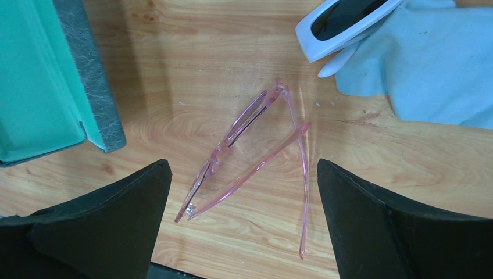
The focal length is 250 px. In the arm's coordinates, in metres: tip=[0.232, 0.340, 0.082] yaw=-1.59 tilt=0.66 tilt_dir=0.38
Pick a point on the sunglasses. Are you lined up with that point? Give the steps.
Sunglasses: pixel (218, 153)
Spot straight below the gripper: (261, 137)
Offset right in the image ≈ -0.041 m
Offset up in the image ≈ -0.019 m
Image right, in the arm's axes = (cos(yaw), sin(yaw)) = (cos(-1.59), sin(-1.59)) = (-0.019, -1.000)
Image up, in the arm's axes = (-sin(yaw), cos(yaw)) = (1.000, -0.019)
Move = offset right * image right + offset up * image up = -0.041 * (-0.019, -1.000) + (-0.019) * (1.000, -0.019) = (-0.018, 0.041) m
Target = tip + move = (0.232, 0.340) + (-0.018, 0.041) = (0.214, 0.381) m
Length of the move = sqrt((-0.018)^2 + 0.041^2) = 0.045 m
Lined up (within 0.02 m)? 0.045 >= 0.02, so no
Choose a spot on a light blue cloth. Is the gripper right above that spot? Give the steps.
Light blue cloth: pixel (429, 64)
Spot straight below the gripper: (261, 137)
Offset right in the image ≈ 0.108 m
Offset up in the image ≈ 0.058 m
Image right, in the arm's axes = (cos(yaw), sin(yaw)) = (cos(-1.59), sin(-1.59)) = (-0.019, -1.000)
Image up, in the arm's axes = (-sin(yaw), cos(yaw)) = (1.000, -0.019)
Move = offset right * image right + offset up * image up = 0.108 * (-0.019, -1.000) + 0.058 * (1.000, -0.019) = (0.056, -0.109) m
Target = tip + move = (0.232, 0.340) + (0.056, -0.109) = (0.288, 0.231) m
Length of the move = sqrt(0.056^2 + (-0.109)^2) = 0.123 m
Lined up (within 0.02 m)? 0.123 >= 0.02, so no
